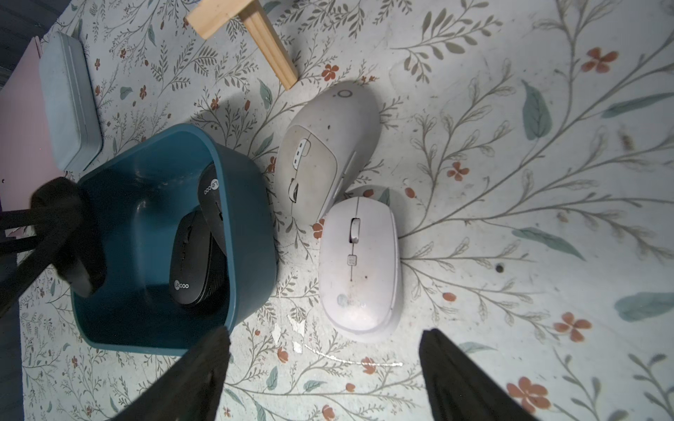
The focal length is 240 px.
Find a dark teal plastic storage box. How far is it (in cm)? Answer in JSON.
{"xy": [141, 189], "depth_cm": 28.3}
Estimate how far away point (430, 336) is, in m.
0.09
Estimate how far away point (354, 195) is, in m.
0.19
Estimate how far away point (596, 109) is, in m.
0.13
